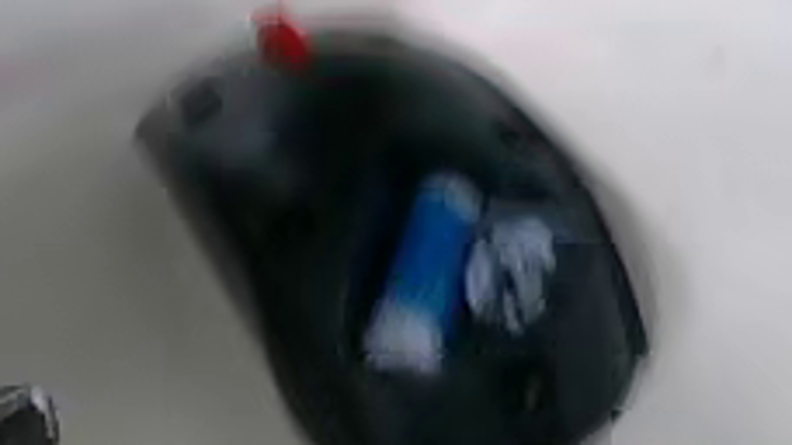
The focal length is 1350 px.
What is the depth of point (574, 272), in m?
0.200
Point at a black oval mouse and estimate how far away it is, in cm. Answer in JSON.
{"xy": [415, 252], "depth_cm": 20.4}
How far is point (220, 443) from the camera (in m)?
0.212
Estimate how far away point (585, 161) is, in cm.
24.6
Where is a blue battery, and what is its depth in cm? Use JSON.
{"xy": [408, 335], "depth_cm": 19.7}
